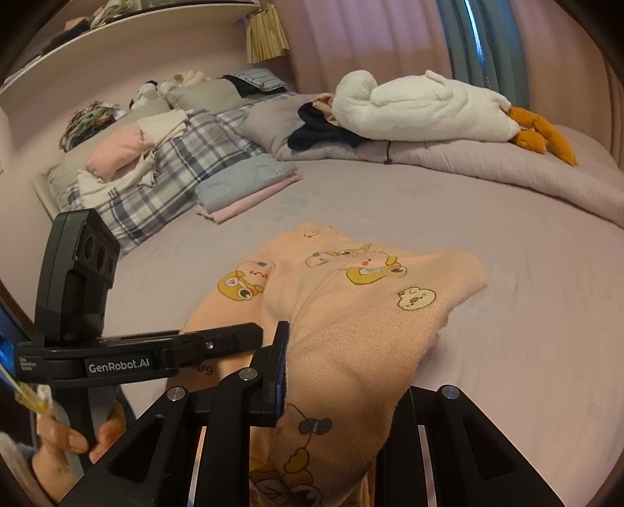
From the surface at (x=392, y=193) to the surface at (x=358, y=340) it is 0.432 meters.
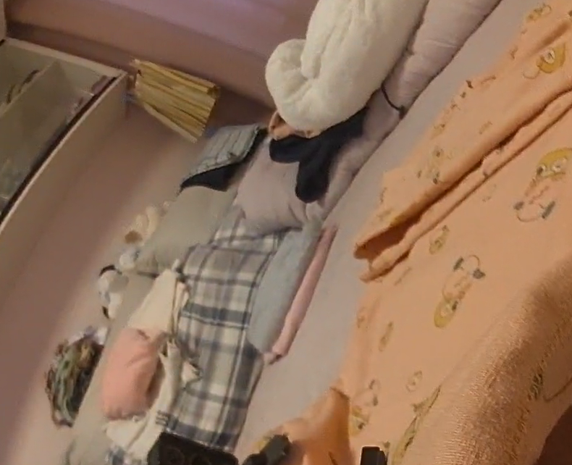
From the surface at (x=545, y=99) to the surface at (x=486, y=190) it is 0.068 meters.
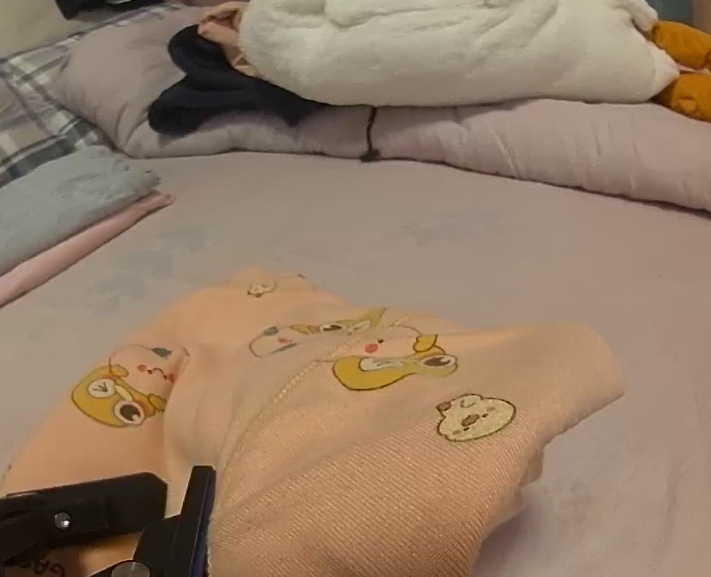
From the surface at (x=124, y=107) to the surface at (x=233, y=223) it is 0.392 meters.
